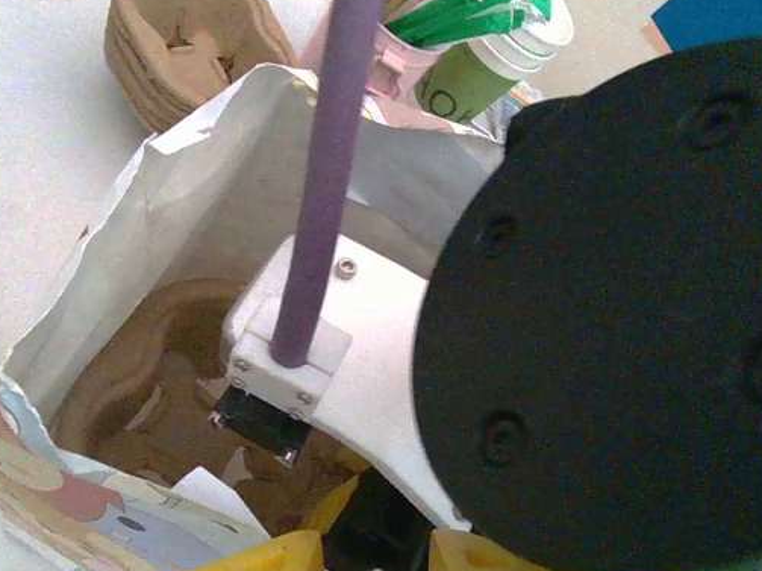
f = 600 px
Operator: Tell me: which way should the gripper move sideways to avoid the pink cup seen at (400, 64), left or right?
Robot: left
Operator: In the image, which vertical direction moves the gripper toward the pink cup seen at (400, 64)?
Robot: up
